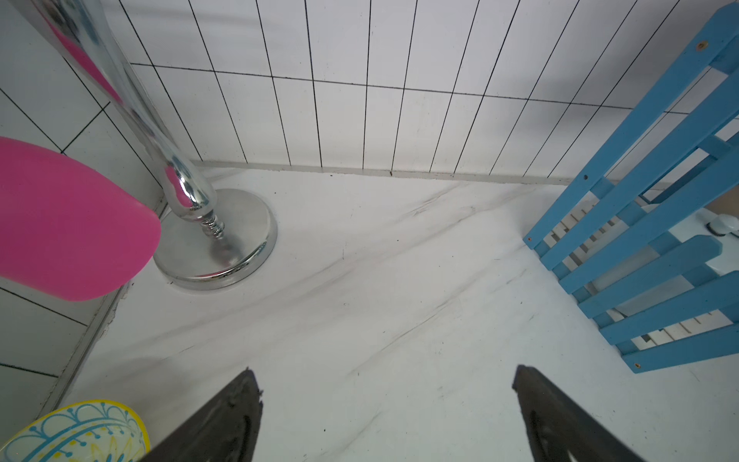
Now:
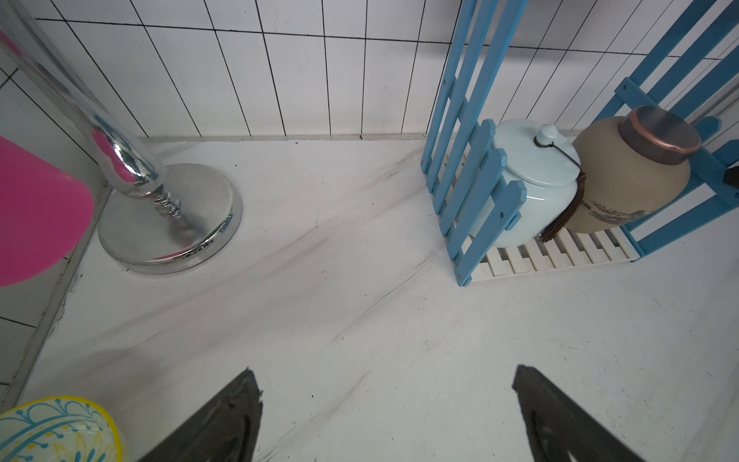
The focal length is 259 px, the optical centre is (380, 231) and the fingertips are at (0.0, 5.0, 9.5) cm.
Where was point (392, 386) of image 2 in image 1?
[404, 431]
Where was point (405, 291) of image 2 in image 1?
[423, 332]
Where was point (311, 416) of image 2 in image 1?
[321, 451]
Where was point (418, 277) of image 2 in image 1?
[437, 319]
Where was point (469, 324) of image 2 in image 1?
[487, 375]
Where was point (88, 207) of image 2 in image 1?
[153, 233]
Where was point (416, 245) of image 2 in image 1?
[437, 286]
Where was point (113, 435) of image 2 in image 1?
[143, 443]
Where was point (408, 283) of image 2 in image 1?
[427, 324]
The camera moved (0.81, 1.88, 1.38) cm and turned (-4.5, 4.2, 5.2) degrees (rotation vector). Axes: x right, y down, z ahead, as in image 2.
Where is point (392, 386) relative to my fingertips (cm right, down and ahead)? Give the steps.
Match in image 1: (404, 431)
Lens distortion: small, but non-square pixels can throw off triangulation
Depth ≈ 26.7 cm
Right of the camera ≈ 1.2 cm
Down from the camera ≈ 14.9 cm
From the fingertips = (right, down, depth) − fingertips = (1.2, 14.9, 26.7) − (0.0, 5.0, 9.5) = (1.2, 9.9, 17.2) cm
Between the fingers? no
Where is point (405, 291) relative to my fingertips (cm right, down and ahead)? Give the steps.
Match in image 1: (423, 332)
Lens distortion: small, but non-square pixels can throw off triangulation
Depth ≈ 32.0 cm
Right of the camera ≈ 3.1 cm
Down from the camera ≈ 6.9 cm
From the fingertips = (right, down, depth) − fingertips = (3.1, 6.9, 32.0) − (0.0, 5.0, 9.5) = (3.1, 1.9, 22.5) cm
Between the fingers? no
